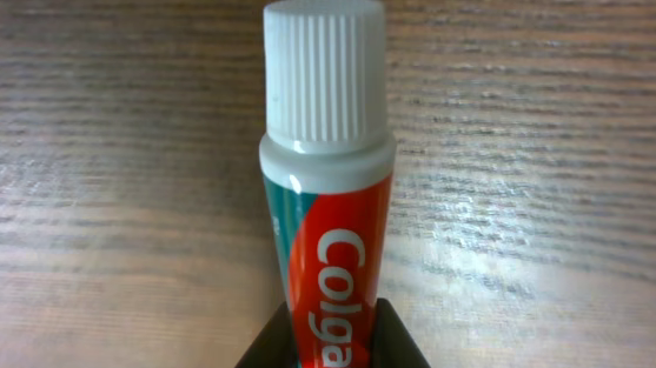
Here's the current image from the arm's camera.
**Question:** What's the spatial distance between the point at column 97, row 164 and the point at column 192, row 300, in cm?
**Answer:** 5.1

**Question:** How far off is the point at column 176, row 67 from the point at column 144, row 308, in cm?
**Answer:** 8.3

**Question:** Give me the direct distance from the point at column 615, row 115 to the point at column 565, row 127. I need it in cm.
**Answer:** 1.0

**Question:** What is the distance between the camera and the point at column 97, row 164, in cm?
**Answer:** 9.6

